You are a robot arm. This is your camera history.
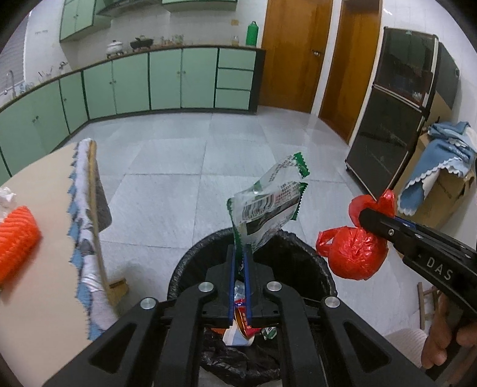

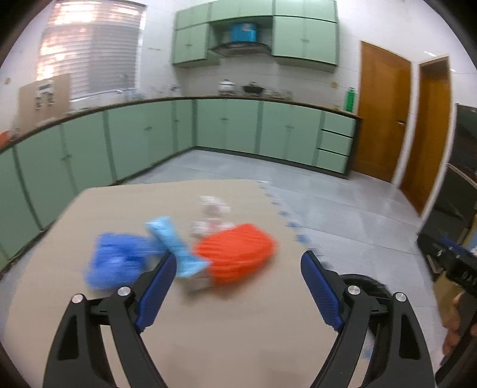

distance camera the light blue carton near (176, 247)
Approx. 214 mm
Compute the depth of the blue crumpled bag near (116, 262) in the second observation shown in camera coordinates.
Approx. 182 mm
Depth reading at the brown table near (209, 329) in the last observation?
Approx. 170 mm
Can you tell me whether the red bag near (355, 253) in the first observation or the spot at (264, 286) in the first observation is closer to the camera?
The spot at (264, 286) in the first observation
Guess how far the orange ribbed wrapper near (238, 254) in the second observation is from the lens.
Approx. 214 mm
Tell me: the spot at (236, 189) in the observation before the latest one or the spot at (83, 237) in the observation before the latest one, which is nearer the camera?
The spot at (83, 237) in the observation before the latest one
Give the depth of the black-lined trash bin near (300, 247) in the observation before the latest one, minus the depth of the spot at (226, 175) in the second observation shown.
-1361 mm
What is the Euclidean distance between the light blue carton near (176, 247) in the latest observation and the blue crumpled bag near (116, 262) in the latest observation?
Approx. 83 mm
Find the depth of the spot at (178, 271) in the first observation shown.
Approx. 335 mm
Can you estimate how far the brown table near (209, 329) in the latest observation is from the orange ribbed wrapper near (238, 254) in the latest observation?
Approx. 98 mm
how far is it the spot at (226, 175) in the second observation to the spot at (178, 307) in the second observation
Approx. 1621 mm
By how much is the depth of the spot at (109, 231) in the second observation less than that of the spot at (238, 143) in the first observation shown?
1096 mm
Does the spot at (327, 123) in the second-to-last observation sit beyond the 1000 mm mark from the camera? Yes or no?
Yes
